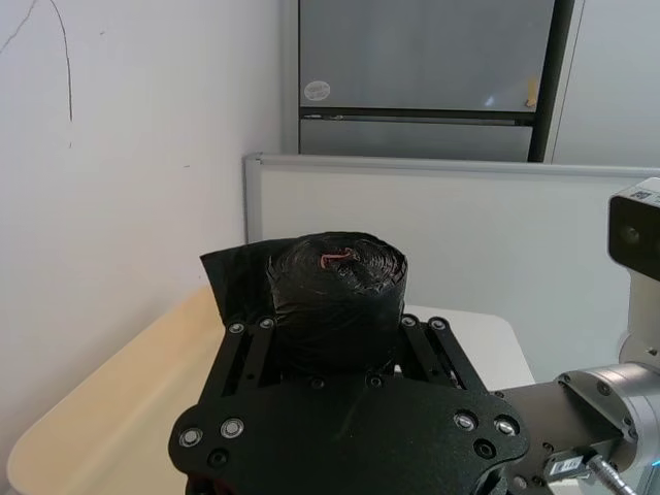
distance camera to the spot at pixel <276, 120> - 96.1 cm
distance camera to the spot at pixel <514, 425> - 10.4 cm
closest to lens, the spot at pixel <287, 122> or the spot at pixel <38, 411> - the spot at pixel <38, 411>
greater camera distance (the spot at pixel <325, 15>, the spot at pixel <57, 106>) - the spot at pixel <325, 15>
